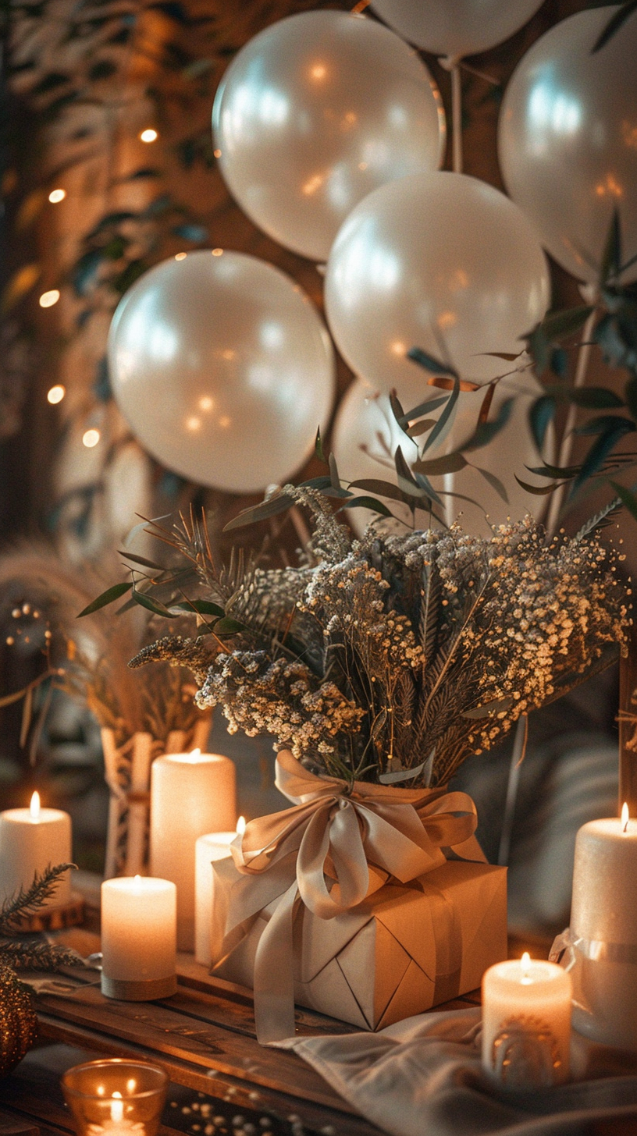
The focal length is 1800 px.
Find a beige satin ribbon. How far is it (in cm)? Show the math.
Position in the image: (328, 866)
Opposite edges: (214, 956), (442, 789)
Size in the image = sqrt((442 - 214)^2 + (956 - 789)^2) = 283 px
Real size: about 19.4 cm
Distance from the camera = focal length * real size / size in the image = 1800 * 19.4 / 283 = 123.4 cm
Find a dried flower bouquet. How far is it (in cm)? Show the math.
Position in the image: (396, 640)
Opposite edges: (132, 662), (628, 622)
Size in the image = sqrt((628 - 132)^2 + (662 - 622)^2) = 498 px
Real size: about 33.8 cm
Distance from the camera = focal length * real size / size in the image = 1800 * 33.8 / 498 = 122.2 cm
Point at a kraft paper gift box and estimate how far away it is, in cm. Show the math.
Position in the image: (356, 902)
Opposite edges: (213, 924), (504, 879)
Size in the image = sqrt((504 - 213)^2 + (924 - 879)^2) = 294 px
Real size: about 20.2 cm
Distance from the camera = focal length * real size / size in the image = 1800 * 20.2 / 294 = 123.7 cm
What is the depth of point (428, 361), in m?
1.247
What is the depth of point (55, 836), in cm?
144.0
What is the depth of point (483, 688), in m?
1.225
